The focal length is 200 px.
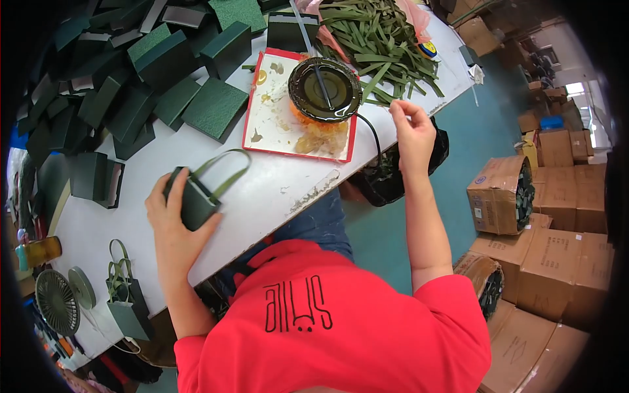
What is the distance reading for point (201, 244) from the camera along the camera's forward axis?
26.1 centimetres

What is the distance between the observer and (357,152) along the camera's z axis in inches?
15.01

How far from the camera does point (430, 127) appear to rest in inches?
10.43

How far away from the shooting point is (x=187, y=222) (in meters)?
0.244

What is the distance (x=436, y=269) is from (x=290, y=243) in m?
0.305

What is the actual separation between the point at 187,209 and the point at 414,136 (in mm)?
350

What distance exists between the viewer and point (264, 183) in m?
0.339

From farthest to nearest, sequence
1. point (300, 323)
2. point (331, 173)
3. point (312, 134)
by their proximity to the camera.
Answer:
1. point (331, 173)
2. point (312, 134)
3. point (300, 323)

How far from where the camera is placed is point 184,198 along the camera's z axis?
0.792 feet

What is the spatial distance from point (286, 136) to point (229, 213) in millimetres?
166

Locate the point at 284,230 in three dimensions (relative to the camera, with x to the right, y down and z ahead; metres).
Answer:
(-0.077, 0.088, 0.520)

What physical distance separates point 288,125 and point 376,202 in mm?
502

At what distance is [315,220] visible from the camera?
0.486 meters

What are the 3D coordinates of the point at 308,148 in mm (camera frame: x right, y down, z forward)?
(-9, -83, 337)

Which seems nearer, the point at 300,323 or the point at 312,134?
the point at 300,323

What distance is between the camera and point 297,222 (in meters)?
0.495

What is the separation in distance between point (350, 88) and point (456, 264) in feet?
5.557

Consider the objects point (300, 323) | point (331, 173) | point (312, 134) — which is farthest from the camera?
point (331, 173)

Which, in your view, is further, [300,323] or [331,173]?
[331,173]

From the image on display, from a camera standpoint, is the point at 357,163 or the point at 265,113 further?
the point at 357,163

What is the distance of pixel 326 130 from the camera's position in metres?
0.309

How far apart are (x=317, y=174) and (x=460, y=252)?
1724mm

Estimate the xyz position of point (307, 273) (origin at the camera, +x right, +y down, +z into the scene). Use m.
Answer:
(-0.009, 0.113, 0.282)
